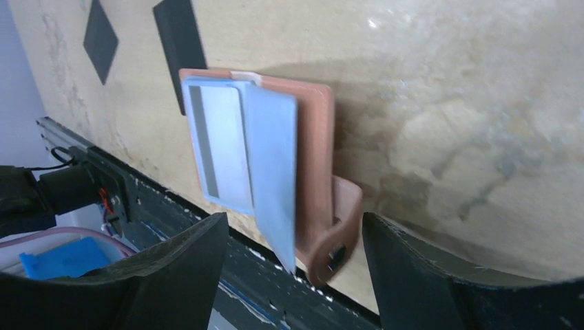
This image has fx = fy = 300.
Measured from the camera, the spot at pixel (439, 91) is 121 mm away.
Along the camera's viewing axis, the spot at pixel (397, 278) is 87 mm out.
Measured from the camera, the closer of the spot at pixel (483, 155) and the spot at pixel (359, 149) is the spot at pixel (483, 155).
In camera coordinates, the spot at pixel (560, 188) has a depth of 105 mm.
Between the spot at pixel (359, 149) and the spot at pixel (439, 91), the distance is 47 mm.
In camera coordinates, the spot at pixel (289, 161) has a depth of 136 mm.
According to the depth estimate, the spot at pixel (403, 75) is 128 mm from the camera.
